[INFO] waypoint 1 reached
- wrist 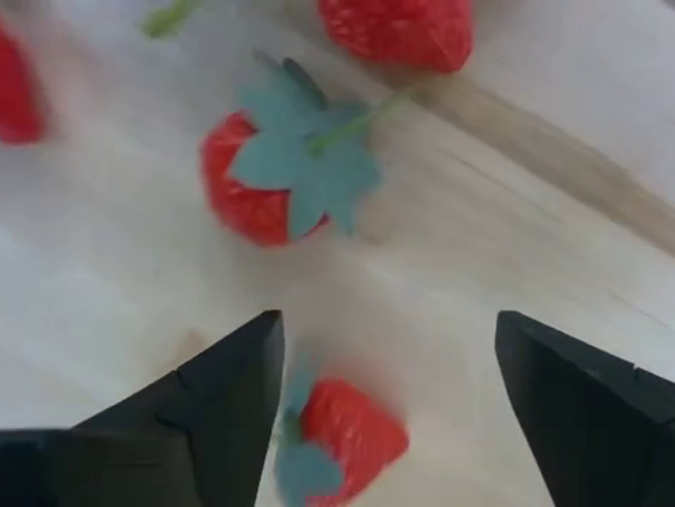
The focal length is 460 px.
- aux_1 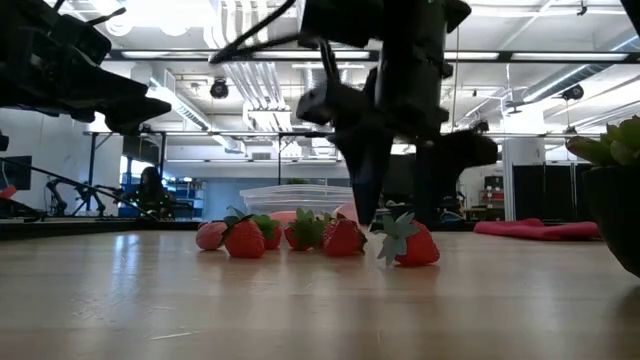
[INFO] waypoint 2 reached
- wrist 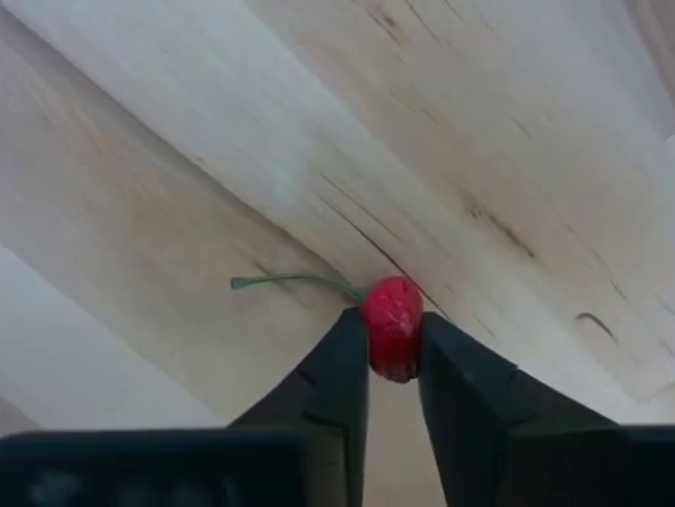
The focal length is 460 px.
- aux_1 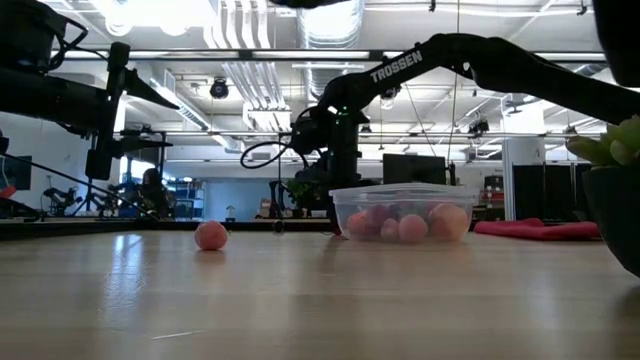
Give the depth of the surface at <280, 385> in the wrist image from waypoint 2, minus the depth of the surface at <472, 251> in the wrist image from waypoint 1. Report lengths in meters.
-0.048 m
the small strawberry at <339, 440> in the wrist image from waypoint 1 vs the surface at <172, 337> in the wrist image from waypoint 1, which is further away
the surface at <172, 337> in the wrist image from waypoint 1
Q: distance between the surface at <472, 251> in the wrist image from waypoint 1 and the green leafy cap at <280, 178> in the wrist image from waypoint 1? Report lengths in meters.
roughly 0.052 m
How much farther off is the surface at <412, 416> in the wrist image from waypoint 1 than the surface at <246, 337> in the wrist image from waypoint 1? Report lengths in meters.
roughly 0.047 m
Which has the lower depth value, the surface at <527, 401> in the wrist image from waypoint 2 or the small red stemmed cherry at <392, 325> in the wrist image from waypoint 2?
the surface at <527, 401> in the wrist image from waypoint 2
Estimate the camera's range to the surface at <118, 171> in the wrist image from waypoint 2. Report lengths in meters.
roughly 0.112 m
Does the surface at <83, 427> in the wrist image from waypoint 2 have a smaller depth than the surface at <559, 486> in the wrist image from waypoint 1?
no
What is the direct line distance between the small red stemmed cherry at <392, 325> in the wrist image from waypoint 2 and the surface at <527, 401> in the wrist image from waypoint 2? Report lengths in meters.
roughly 0.039 m
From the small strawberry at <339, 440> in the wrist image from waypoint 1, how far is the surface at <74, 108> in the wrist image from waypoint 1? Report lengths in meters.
roughly 0.112 m
